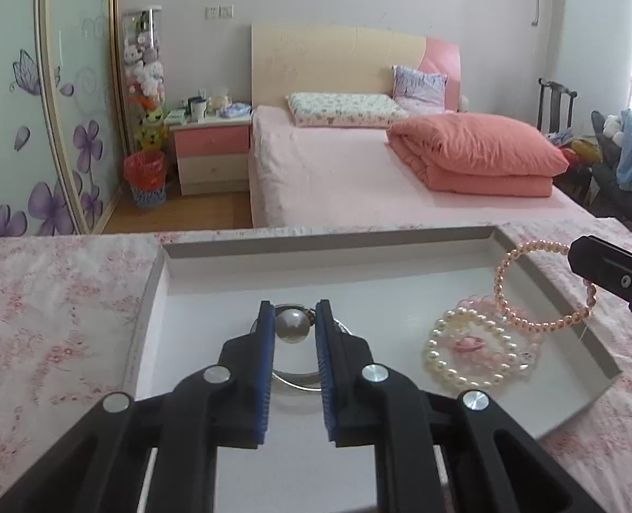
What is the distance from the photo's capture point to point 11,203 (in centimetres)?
77.6

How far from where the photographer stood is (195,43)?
1.636 m

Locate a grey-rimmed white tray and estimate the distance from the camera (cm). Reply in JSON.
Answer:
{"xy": [414, 239], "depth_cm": 29.8}

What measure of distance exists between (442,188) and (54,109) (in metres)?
1.606

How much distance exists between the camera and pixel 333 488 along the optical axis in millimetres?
146

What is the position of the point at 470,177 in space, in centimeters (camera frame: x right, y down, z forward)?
(57.0, -28.0, 109.9)

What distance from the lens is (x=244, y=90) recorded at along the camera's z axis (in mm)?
1892

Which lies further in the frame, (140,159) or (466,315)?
(140,159)

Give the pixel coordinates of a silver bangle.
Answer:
[296, 380]

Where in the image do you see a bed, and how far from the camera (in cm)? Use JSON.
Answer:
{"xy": [376, 170], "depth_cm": 124.9}

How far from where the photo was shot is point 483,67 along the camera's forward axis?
2.066m

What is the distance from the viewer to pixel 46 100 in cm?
90.7

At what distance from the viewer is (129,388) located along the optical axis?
0.157 m

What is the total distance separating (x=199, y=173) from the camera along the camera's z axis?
5.935 ft

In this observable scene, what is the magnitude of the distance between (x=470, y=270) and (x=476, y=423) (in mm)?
270

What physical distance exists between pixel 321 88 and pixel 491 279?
1.951 meters

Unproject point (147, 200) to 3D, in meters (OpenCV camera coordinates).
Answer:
(-0.967, -0.311, 1.709)

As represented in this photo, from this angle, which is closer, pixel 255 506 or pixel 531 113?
pixel 255 506

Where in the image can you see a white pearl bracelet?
(473,353)

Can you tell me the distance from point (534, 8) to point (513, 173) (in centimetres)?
223.2

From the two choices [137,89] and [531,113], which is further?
[531,113]

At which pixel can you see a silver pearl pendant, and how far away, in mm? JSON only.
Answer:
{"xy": [292, 328], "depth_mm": 129}
